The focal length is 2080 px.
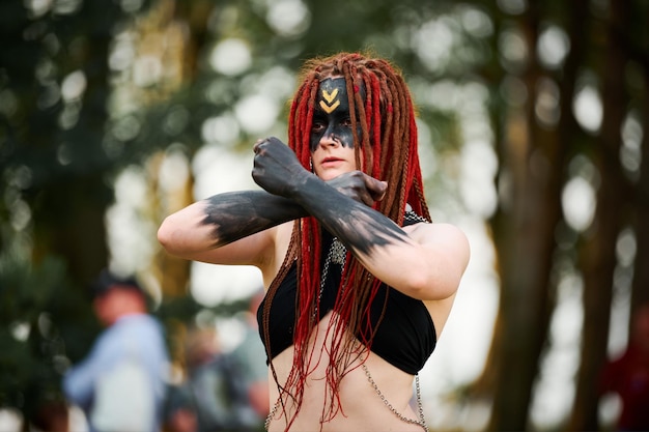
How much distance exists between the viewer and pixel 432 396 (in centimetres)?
3650

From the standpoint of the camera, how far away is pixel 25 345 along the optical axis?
13.4 m

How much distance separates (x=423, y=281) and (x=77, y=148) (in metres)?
13.3

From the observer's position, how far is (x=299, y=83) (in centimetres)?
643

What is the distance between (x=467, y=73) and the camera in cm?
2874

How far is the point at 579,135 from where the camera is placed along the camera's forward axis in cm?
2923

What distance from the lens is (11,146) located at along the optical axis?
57.7 feet

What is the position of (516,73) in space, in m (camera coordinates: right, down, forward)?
(2.59, -1.93, 28.00)

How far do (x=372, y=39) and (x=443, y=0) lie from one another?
1.42 meters

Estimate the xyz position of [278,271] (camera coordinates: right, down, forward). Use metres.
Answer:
(-0.14, 0.17, 6.15)

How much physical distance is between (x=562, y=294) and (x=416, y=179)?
106 ft

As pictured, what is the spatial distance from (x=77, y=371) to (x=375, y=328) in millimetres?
8614

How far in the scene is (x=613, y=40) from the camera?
25.4m

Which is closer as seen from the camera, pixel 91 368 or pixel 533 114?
pixel 91 368

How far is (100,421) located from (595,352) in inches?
569

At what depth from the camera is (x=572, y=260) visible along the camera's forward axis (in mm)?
34329

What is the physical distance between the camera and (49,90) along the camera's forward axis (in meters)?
18.1

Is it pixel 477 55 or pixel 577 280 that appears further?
pixel 577 280

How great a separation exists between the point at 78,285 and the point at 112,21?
2.66m

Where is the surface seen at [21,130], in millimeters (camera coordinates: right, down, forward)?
(-2627, -746, 17987)

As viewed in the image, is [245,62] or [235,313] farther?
[245,62]

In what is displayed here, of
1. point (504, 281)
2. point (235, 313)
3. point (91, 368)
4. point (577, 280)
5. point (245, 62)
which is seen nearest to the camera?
point (91, 368)

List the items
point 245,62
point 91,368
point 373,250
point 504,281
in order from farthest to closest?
point 504,281
point 245,62
point 91,368
point 373,250
